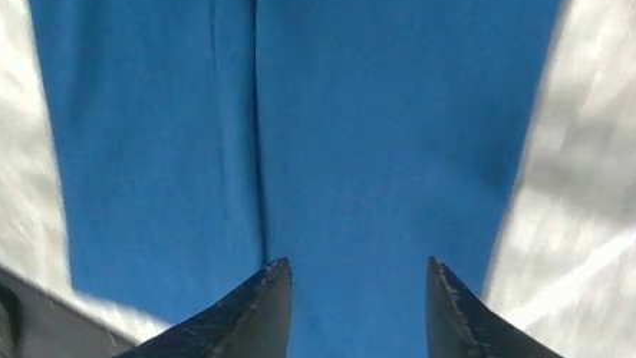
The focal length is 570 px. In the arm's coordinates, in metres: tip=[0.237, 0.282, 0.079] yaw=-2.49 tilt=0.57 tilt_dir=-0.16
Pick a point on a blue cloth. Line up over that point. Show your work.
Blue cloth: pixel (293, 53)
Going straight down, the gripper lands at: (434, 184)
Gap right in the image: about -0.053 m
Gap up in the image: about 0.041 m
Image right, in the arm's axes = (cos(yaw), sin(yaw)) = (cos(-2.49), sin(-2.49)) = (-0.795, -0.606)
Image up, in the arm's axes = (-sin(yaw), cos(yaw)) = (0.606, -0.795)
Move = gap right * image right + gap up * image up = -0.053 * (-0.795, -0.606) + 0.041 * (0.606, -0.795) = (0.067, 0.000) m
Target = tip + move = (0.237, 0.282) + (0.067, 0.000) = (0.304, 0.282) m
Distance to move = sqrt(0.067^2 + 0.000^2) = 0.067 m
Lined up already (within 0.02 m)? 0.067 >= 0.02, so no
